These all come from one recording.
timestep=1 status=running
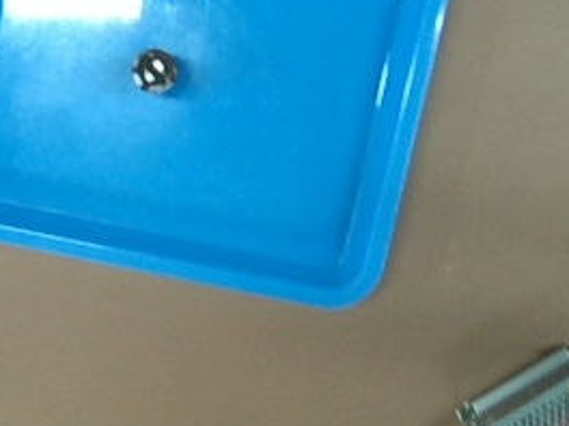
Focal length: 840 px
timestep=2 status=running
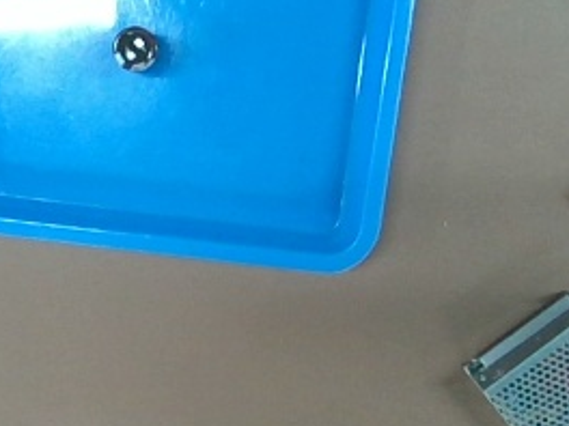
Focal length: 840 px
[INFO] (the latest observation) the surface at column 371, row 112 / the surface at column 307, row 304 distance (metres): 0.154
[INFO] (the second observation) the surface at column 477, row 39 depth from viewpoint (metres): 0.631
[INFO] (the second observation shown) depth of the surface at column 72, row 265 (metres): 0.626
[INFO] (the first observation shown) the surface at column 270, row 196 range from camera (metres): 0.630
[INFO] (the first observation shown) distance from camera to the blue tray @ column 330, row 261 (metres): 0.639
